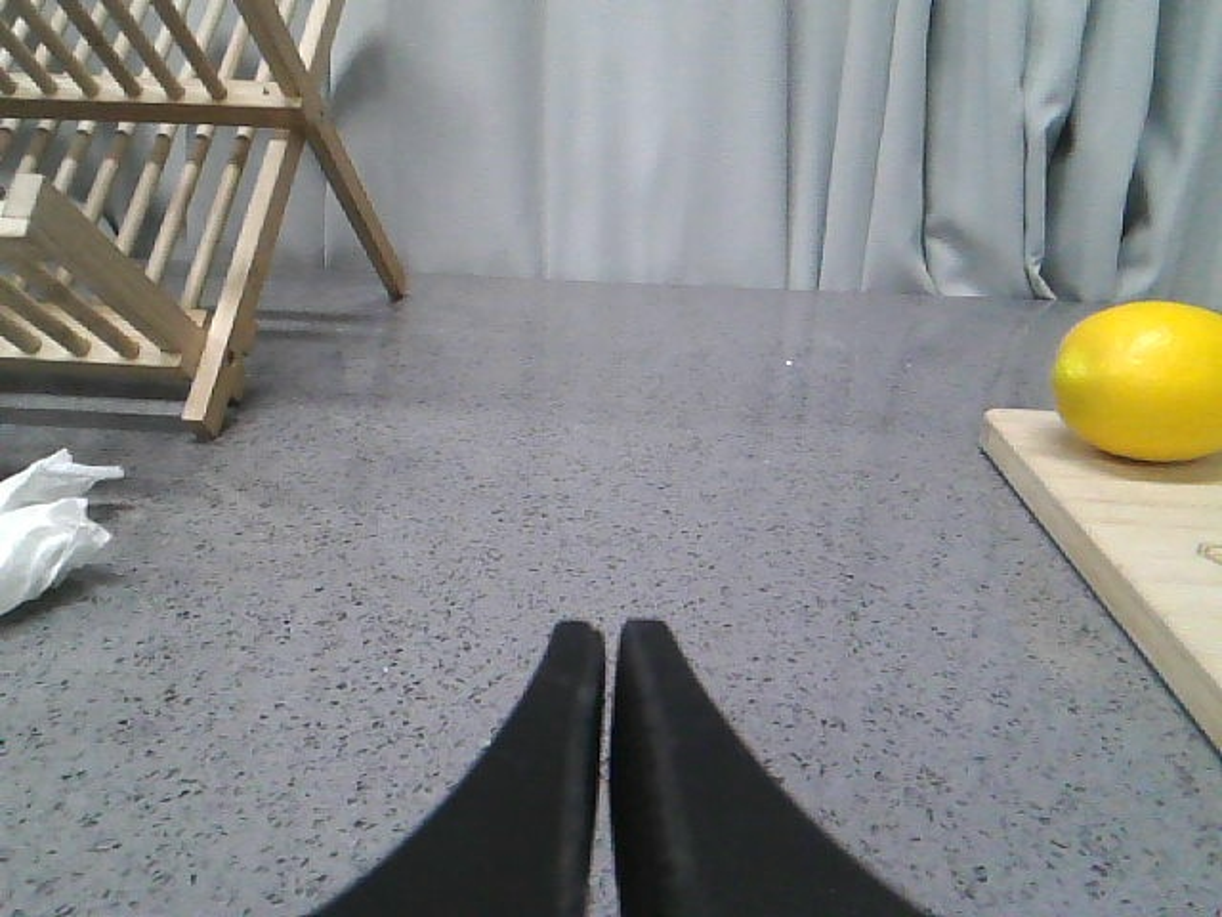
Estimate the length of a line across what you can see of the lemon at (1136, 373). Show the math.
Actual size ~ 6.1 cm
Opposite edges: (1136, 302), (1136, 459)
Size in the image = 459 - 302 = 157 px
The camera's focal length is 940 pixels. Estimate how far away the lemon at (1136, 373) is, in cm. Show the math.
Distance = focal length * actual size / size in the image = 940 * 6.1 / 157 = 36.5 cm
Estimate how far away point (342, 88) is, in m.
0.700
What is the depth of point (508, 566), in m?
0.326
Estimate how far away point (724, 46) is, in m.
0.690
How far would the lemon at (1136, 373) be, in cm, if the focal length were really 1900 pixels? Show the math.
Distance = focal length * actual size / size in the image = 1900 * 6.1 / 157 = 73.8 cm
